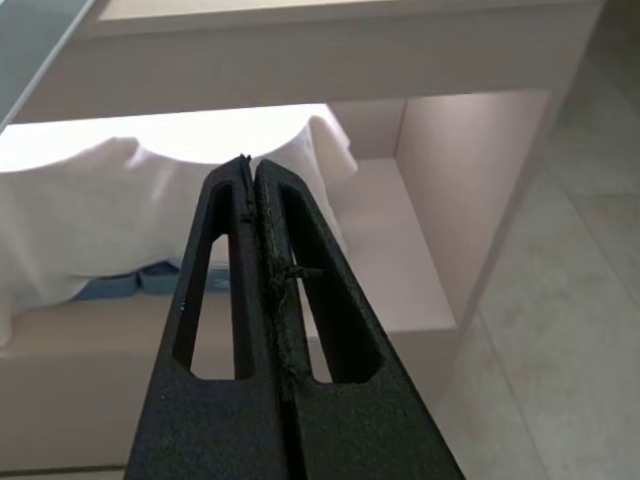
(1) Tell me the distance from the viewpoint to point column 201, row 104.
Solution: approx. 571 millimeters
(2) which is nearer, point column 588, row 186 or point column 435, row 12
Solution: point column 435, row 12
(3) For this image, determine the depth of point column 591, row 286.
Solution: approx. 1518 millimeters
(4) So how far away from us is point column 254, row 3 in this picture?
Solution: approx. 516 millimeters
